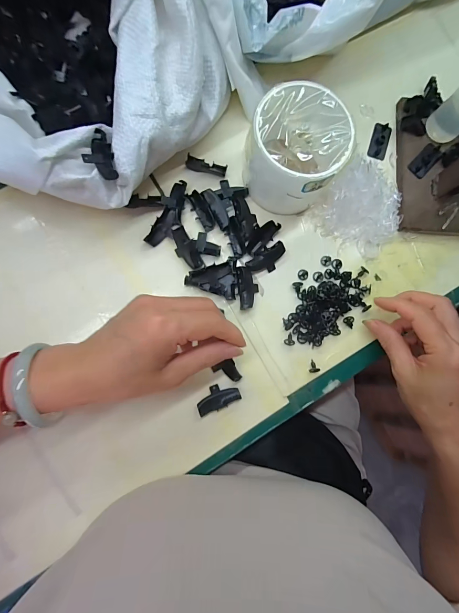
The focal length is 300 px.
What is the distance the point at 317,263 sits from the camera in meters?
0.311

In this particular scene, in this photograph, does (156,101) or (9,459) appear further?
(9,459)

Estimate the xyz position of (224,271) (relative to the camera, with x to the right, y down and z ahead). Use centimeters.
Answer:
(-0.5, -3.5, 30.0)

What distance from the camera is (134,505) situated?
24.3 cm

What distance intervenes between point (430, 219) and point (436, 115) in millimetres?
109

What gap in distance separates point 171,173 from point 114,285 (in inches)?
4.98

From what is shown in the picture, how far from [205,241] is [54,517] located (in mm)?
284

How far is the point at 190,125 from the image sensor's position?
0.265 m

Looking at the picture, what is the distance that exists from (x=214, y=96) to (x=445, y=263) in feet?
0.941

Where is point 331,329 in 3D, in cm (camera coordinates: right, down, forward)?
(10.2, 2.3, 30.2)

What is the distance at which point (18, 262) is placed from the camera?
288 mm

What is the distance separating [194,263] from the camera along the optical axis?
0.289 metres

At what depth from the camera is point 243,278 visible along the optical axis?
29.1 centimetres

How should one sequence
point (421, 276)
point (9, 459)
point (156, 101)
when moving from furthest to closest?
point (421, 276), point (9, 459), point (156, 101)

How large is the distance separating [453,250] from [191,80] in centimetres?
30.5

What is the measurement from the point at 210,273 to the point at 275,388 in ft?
0.421

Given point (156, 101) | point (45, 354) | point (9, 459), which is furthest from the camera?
point (9, 459)

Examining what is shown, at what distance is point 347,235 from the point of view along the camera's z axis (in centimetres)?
31.6

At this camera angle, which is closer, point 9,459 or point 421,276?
point 9,459

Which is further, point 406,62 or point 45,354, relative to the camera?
point 406,62

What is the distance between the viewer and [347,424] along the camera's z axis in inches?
17.45

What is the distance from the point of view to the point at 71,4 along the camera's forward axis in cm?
31.4

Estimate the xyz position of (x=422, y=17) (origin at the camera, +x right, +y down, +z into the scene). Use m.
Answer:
(0.229, -0.342, 0.359)
